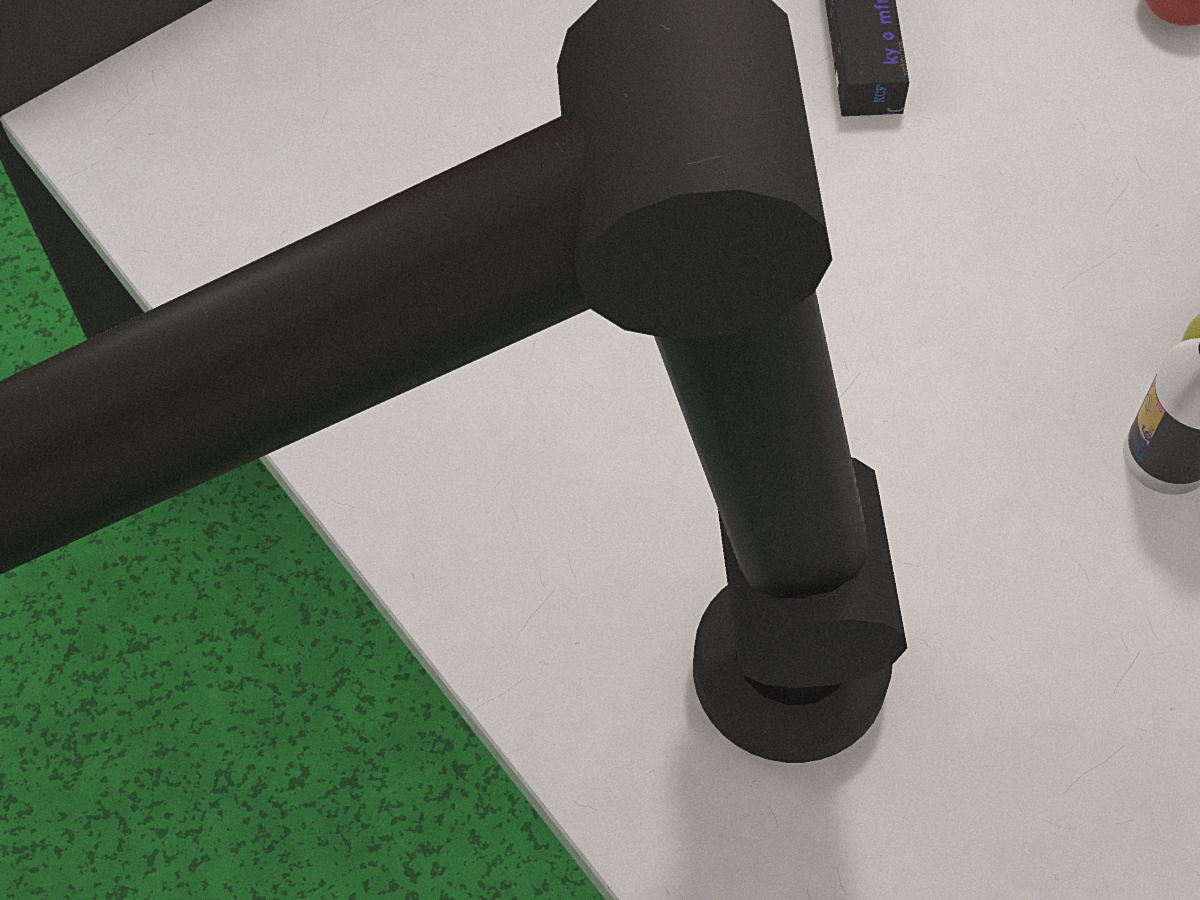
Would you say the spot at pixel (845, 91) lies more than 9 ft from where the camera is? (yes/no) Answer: no
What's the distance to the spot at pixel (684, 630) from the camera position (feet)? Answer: The spot at pixel (684, 630) has a depth from the camera of 3.8 ft.
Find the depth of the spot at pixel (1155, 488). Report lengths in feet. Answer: The distance from the camera to the spot at pixel (1155, 488) is 3.9 ft.
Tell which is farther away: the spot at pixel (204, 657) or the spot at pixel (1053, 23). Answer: Between the spot at pixel (1053, 23) and the spot at pixel (204, 657), the one that lies farther from the camera is the spot at pixel (204, 657).
